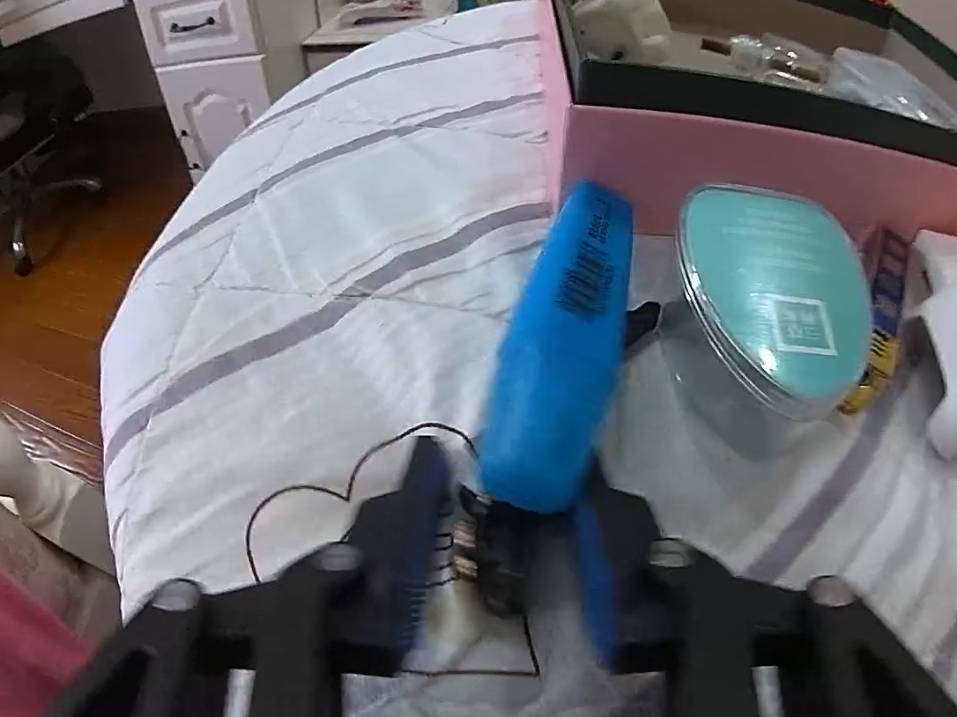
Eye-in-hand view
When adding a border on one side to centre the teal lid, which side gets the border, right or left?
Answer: right
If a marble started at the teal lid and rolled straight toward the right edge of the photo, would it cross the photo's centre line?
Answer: no
